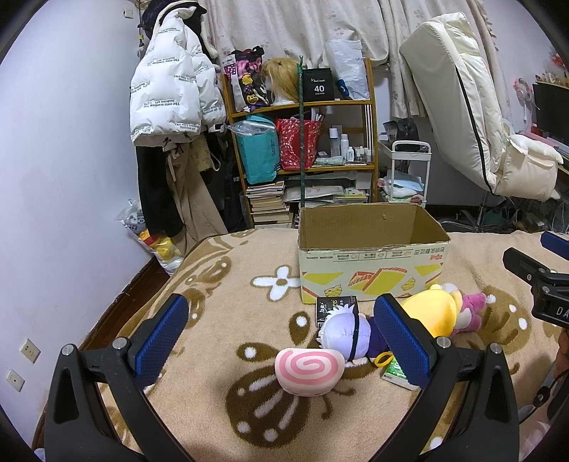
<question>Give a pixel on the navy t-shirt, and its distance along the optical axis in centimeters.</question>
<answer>No navy t-shirt visible.</answer>
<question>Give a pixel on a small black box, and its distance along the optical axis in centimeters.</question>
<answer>(x=334, y=303), 31.4 cm</answer>
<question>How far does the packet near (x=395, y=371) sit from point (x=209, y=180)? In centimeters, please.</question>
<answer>113.2 cm.</answer>
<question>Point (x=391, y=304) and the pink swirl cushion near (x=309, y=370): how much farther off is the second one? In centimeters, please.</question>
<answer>11.2 cm.</answer>
